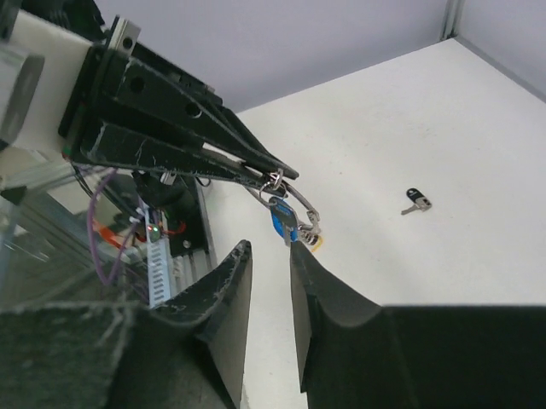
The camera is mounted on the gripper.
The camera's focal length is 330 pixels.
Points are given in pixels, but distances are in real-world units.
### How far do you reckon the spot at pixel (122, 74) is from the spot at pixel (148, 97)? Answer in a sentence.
In the real scene, the spot at pixel (122, 74) and the spot at pixel (148, 97) are separated by 1.6 cm, point to point.

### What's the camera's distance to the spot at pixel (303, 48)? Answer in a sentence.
The z-distance from the camera to the spot at pixel (303, 48) is 80.4 cm.

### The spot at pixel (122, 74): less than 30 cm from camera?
yep

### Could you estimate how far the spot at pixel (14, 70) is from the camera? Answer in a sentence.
In camera coordinates, the spot at pixel (14, 70) has a depth of 13.5 cm.

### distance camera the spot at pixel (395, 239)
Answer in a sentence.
Along the camera's viewing axis, the spot at pixel (395, 239) is 54.1 cm out.

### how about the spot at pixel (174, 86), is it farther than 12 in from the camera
nope

